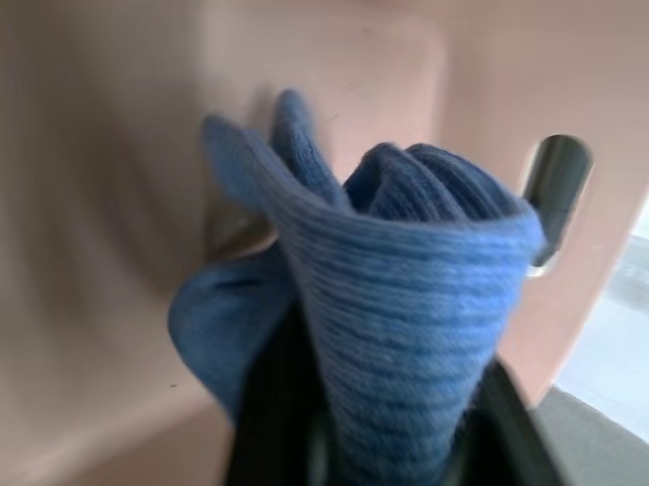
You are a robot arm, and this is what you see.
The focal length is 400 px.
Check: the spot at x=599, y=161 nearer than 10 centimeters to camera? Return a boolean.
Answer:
false
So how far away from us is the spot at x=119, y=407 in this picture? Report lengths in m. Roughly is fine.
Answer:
0.13 meters
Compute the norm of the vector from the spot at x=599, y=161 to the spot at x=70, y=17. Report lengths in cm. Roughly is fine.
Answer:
19 centimeters
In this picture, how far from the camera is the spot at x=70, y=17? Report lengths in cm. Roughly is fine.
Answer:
9 centimeters
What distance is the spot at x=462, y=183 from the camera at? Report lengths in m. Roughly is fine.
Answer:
0.07 meters
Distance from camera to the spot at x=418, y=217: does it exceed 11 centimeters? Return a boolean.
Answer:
false
